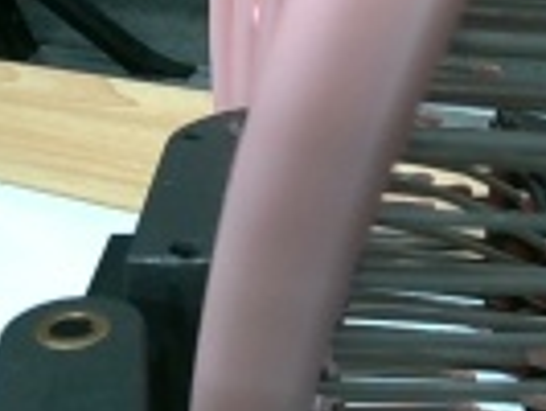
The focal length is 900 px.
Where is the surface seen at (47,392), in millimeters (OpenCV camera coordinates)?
(-16, 13, 66)

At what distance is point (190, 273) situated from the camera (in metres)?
0.079

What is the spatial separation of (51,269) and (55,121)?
12.3 cm

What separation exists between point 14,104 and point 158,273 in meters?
0.425

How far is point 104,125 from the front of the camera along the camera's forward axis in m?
0.450

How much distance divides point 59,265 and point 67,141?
0.104 meters

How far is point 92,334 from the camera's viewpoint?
7.4 centimetres

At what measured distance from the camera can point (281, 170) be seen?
0.054 metres

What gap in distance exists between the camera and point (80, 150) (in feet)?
1.444

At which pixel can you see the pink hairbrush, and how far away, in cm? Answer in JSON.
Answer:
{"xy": [334, 113], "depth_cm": 5.1}

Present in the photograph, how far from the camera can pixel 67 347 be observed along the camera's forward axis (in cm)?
7.1

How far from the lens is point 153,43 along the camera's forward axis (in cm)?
161.2

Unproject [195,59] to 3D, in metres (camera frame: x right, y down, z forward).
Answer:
(-0.137, -0.259, 1.570)

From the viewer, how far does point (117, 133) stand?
44.4cm
